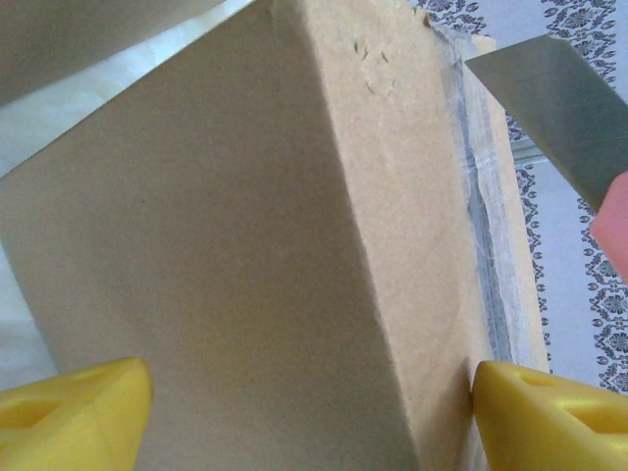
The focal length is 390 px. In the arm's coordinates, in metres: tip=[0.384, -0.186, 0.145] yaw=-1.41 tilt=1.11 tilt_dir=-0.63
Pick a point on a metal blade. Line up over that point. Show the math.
Metal blade: pixel (574, 117)
Going straight down, the gripper lands at: (310, 379)
Error right in the picture ~ 0.021 m
Error up in the picture ~ 0.060 m
Picture right, in the arm's axes = (cos(yaw), sin(yaw)) = (cos(-1.41), sin(-1.41)) = (0.160, -0.987)
Picture up, in the arm's axes = (-sin(yaw), cos(yaw)) = (0.987, 0.160)
Move = error right * picture right + error up * picture up = 0.021 * (0.160, -0.987) + 0.060 * (0.987, 0.160) = (0.063, -0.011) m
New position = tip + move = (0.384, -0.186) + (0.063, -0.011) = (0.447, -0.197) m
Distance to move = sqrt(0.063**2 + (-0.011)**2) = 0.064 m
Lined up already (within 0.02 m)? 0.064 >= 0.02, so no
